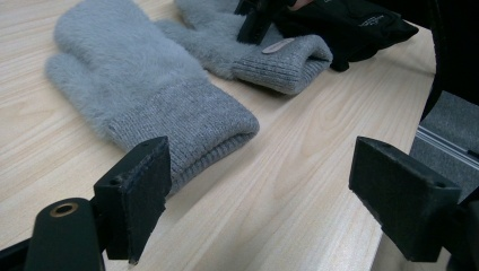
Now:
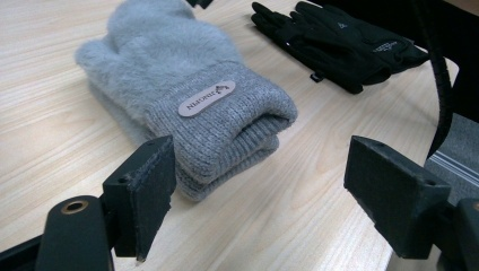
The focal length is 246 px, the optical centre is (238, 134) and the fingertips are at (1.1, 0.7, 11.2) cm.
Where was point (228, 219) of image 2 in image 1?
[206, 212]
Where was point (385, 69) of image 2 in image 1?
[372, 44]
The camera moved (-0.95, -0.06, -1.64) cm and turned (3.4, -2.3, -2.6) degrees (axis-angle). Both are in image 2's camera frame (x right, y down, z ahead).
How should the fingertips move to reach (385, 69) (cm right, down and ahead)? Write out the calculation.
Same point in image 1: (372, 44)
Lens distortion: small
Without the rotation = (372, 44) rotated by (-3.4, 2.3, 2.6) degrees = (386, 65)
Disparity in y = 65 − 69 = -4 px, too small to triangulate
Estimated depth ≈ 29.4 cm
Right of the camera ≈ 17.8 cm
Down from the camera ≈ -7.9 cm
From the fingertips = (right, down, depth) − fingertips = (17.8, -7.9, 29.4) − (1.1, 0.7, 11.2) = (16.7, -8.6, 18.2) cm
Between the fingers? no
